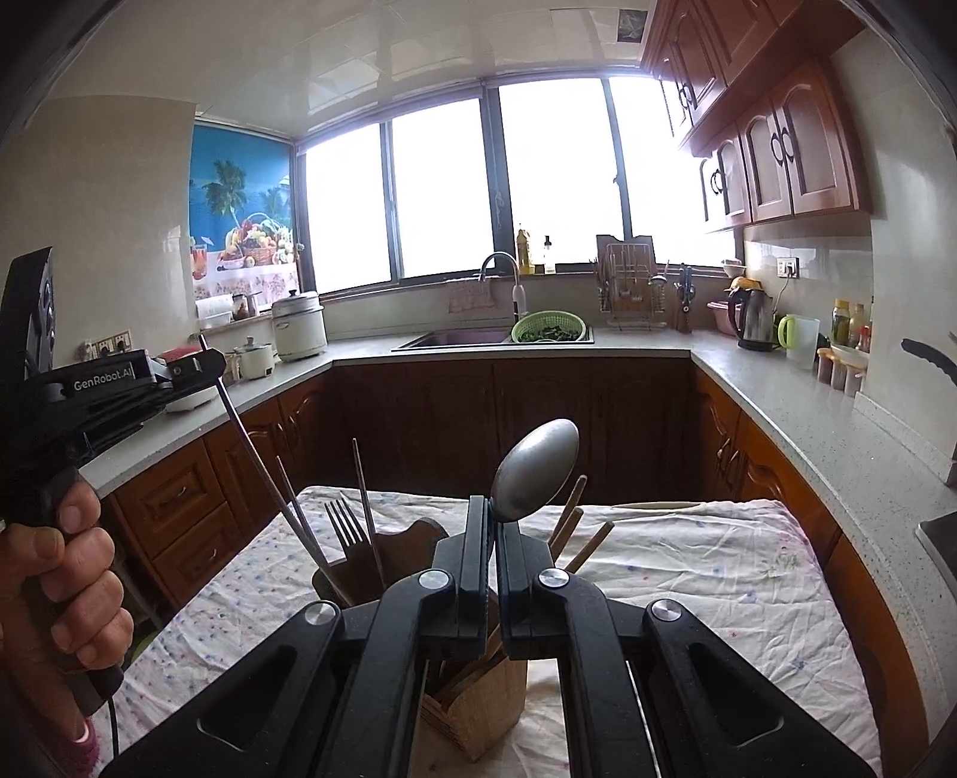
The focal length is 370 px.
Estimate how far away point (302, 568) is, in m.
0.408
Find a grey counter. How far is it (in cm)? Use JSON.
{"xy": [776, 389], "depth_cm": 69.1}
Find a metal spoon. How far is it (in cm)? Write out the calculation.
Position in the image: (536, 470)
Endpoints: (493, 515), (576, 426)
Apparent size = √((576 - 493)² + (515 - 426)²) = 122 px
Actual size ≈ 3.6 cm
Depth = focal length · actual size / apparent size = 370 · 3.6 / 122 = 10.9 cm
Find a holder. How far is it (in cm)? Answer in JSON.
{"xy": [473, 701], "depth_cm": 15.3}
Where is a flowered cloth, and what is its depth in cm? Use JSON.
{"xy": [688, 574], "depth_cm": 34.3}
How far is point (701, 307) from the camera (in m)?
1.469
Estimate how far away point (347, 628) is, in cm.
6.5
